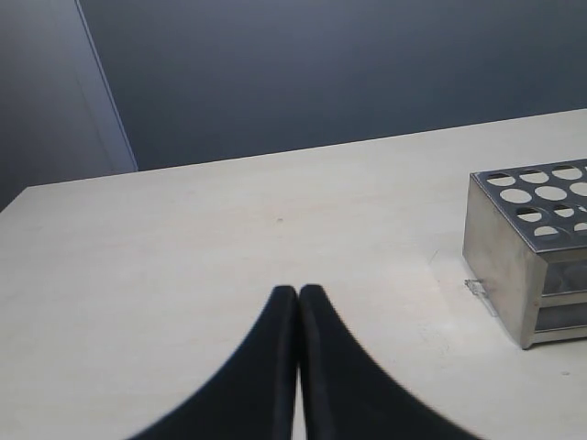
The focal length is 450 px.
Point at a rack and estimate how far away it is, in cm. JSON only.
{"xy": [532, 248], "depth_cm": 30.3}
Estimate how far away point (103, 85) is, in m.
0.968
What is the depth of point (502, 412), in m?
0.295
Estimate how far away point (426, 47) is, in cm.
95.9
